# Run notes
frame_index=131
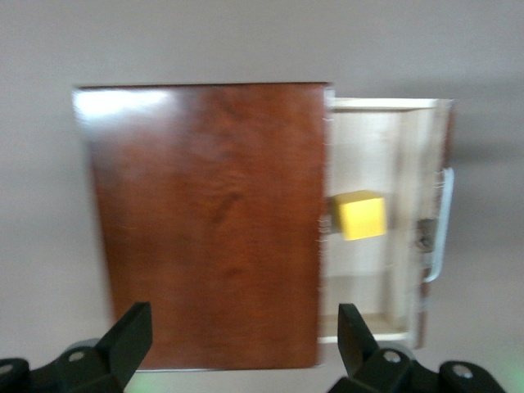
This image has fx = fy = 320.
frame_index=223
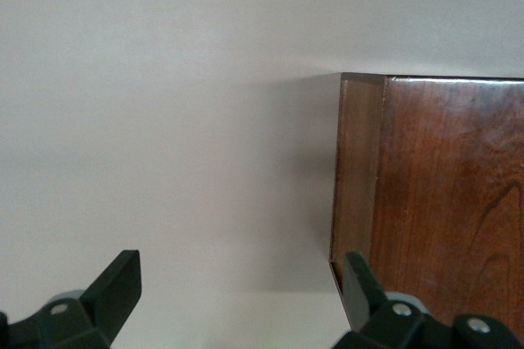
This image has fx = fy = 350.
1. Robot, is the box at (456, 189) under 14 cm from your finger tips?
no
